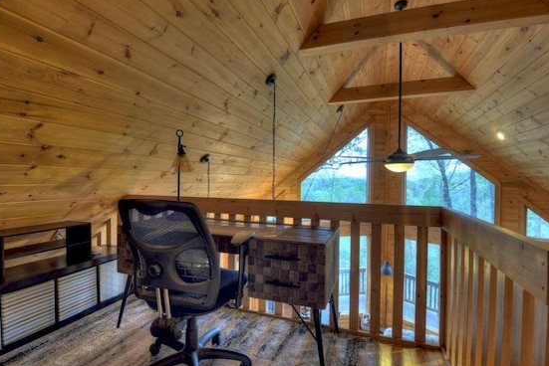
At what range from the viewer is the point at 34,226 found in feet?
6.88

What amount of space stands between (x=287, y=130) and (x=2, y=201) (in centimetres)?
274

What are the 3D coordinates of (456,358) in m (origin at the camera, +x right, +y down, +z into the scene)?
(0.99, 0.96, 1.68)

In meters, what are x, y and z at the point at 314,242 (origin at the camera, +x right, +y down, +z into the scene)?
(0.21, 0.31, 1.59)

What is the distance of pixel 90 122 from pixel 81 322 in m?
1.61

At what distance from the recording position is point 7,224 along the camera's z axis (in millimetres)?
1963

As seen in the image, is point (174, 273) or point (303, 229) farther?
point (303, 229)

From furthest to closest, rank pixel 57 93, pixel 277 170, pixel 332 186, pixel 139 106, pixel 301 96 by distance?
pixel 332 186, pixel 277 170, pixel 301 96, pixel 139 106, pixel 57 93

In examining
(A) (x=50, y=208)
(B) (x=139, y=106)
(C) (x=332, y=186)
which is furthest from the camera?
(C) (x=332, y=186)

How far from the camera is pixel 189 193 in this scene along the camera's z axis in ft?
11.5

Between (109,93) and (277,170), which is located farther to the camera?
(277,170)

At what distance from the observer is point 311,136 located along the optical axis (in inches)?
183

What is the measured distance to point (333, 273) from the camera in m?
1.81

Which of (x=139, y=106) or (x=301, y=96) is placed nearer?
(x=139, y=106)

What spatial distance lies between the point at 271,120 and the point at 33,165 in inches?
79.0

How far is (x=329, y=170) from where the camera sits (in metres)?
6.00

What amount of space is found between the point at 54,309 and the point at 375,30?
306 cm

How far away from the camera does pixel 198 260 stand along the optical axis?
139 cm

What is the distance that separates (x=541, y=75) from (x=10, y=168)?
378 centimetres

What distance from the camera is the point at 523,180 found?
192 inches

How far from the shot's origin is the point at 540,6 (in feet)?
5.76

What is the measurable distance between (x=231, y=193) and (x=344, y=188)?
97.1 inches

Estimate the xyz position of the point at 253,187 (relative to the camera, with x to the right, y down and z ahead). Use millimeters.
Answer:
(-360, 72, 5021)
